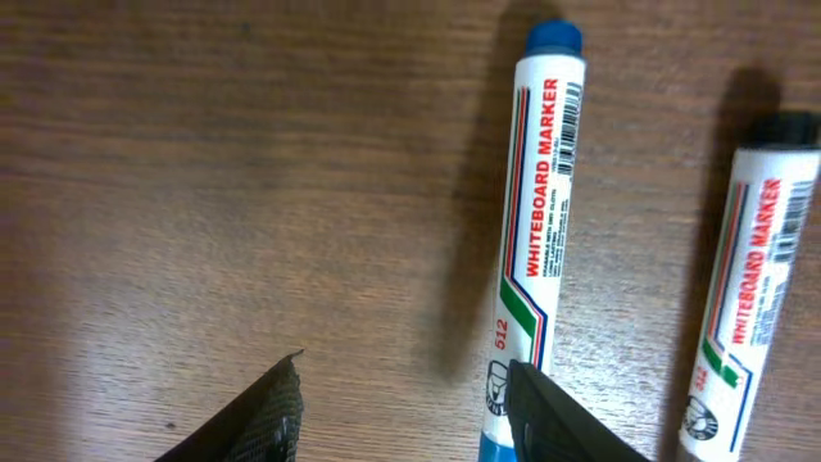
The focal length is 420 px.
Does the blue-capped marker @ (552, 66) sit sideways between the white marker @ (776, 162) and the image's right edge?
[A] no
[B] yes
[A]
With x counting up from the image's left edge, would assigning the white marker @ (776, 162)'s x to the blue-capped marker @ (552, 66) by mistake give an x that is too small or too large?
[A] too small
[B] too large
[B]
